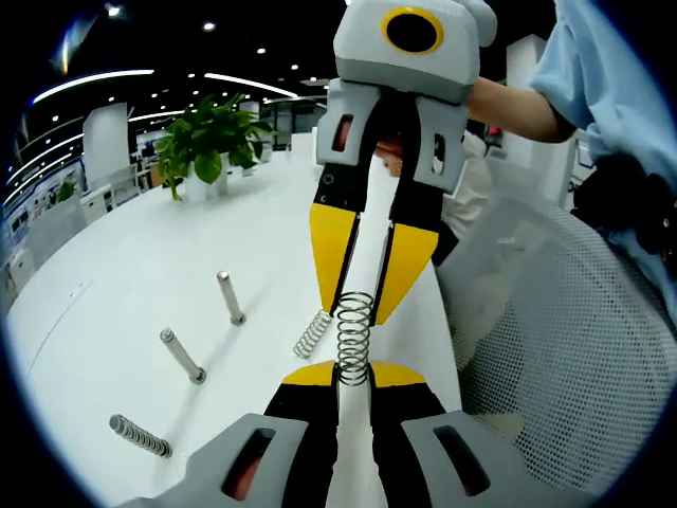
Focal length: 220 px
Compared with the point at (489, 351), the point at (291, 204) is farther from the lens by 12.8 inches.
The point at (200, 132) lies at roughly 15.0 inches from the camera.
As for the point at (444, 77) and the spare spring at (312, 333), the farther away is the spare spring at (312, 333).
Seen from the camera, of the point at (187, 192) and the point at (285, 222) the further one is the point at (187, 192).
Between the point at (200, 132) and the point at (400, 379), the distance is 23.0 inches.
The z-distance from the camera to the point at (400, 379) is 3.2 inches.
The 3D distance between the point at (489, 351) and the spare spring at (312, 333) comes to 7.1 inches.
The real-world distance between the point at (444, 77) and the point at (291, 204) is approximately 18.3 inches.
